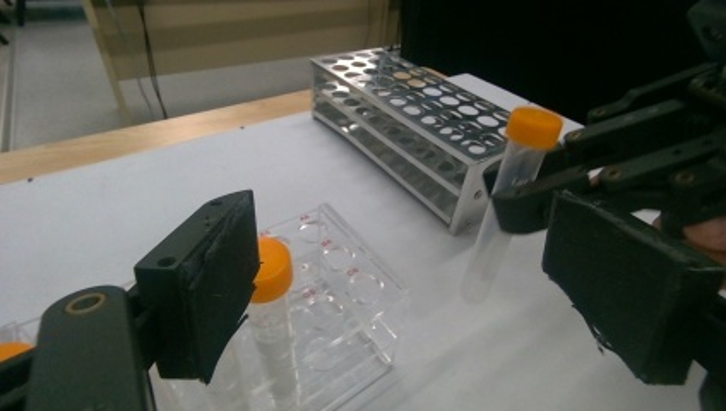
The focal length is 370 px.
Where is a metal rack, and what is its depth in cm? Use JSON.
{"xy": [403, 110], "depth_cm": 32.7}
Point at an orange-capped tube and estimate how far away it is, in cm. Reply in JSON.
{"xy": [269, 283], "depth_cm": 11.7}
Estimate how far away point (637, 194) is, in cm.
13.5
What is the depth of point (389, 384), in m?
0.21
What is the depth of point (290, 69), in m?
2.47
